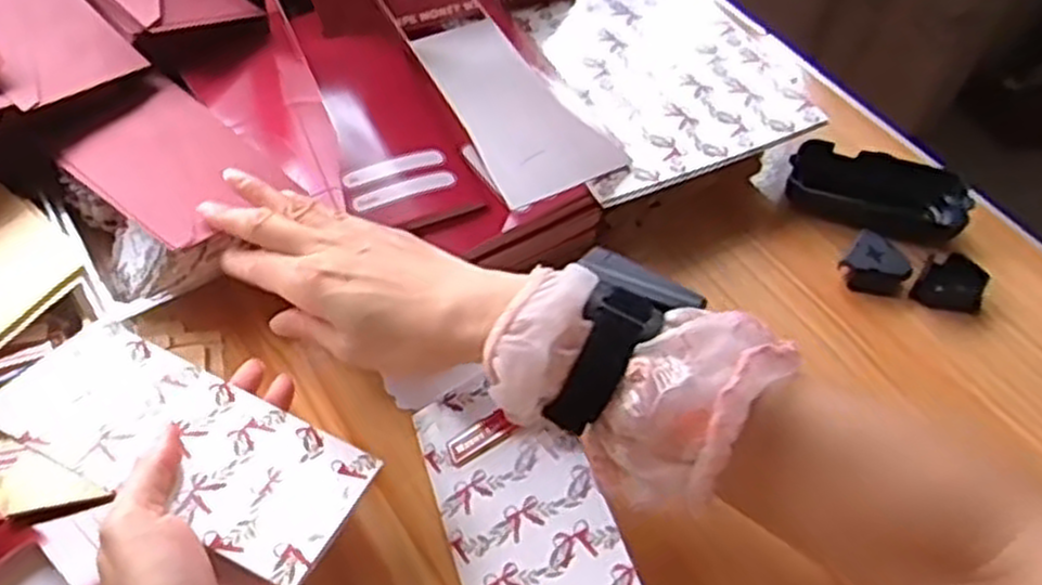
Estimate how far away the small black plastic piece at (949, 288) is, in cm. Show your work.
Edges: (910, 288), (981, 309)
Physical span ≈ 4.7 cm
Apparent span = √((981 - 910)² + (309 - 288)²) = 74 px
Focal length ≈ 850 px
Distance = focal length × physical span / apparent span = 850 × 4.7 / 74 = 54.0 cm
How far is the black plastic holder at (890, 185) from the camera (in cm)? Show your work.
Edges: (790, 168), (969, 217)
Physical span ≈ 12.4 cm
Apparent span = √((969 - 790)² + (217 - 168)²) = 186 px
Distance = focal length × physical span / apparent span = 850 × 12.4 / 186 = 56.7 cm
